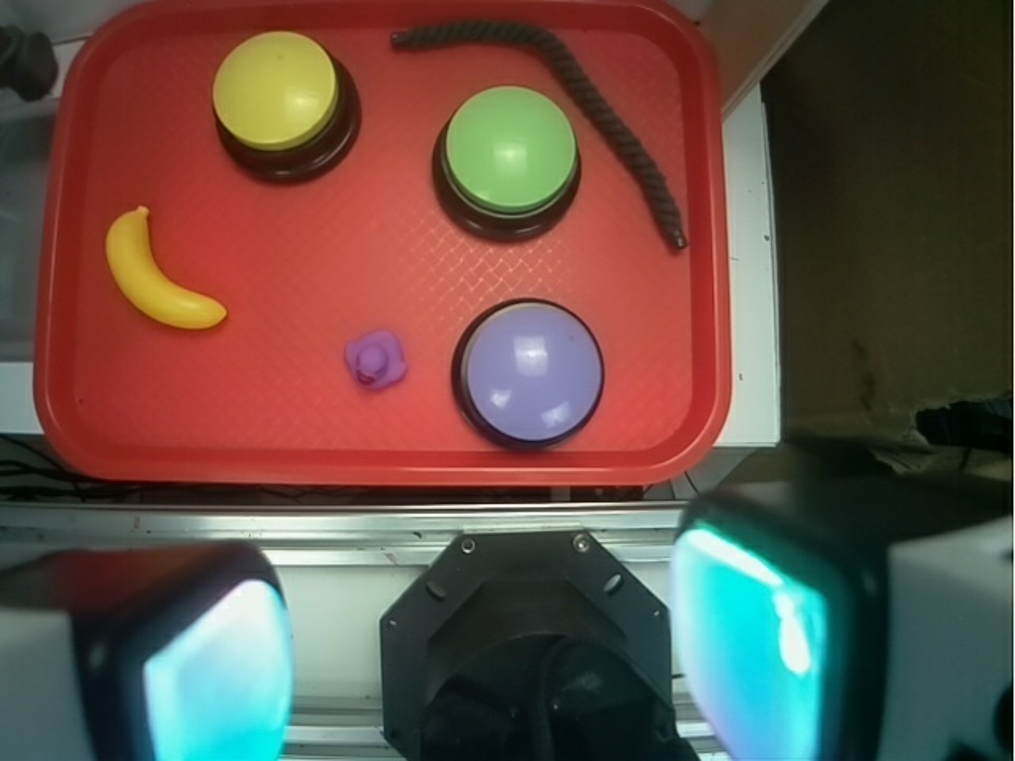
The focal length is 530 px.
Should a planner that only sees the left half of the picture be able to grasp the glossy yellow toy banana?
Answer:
Yes.
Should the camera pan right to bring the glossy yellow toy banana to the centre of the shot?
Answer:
No.
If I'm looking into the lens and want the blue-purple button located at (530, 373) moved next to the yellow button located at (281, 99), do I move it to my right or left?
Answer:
Right.
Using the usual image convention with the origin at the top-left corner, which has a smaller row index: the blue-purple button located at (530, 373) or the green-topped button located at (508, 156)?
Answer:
The green-topped button.
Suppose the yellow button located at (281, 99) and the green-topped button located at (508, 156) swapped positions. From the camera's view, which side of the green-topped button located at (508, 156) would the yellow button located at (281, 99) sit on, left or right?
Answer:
Right.
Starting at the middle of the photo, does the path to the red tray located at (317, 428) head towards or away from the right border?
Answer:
Away from.
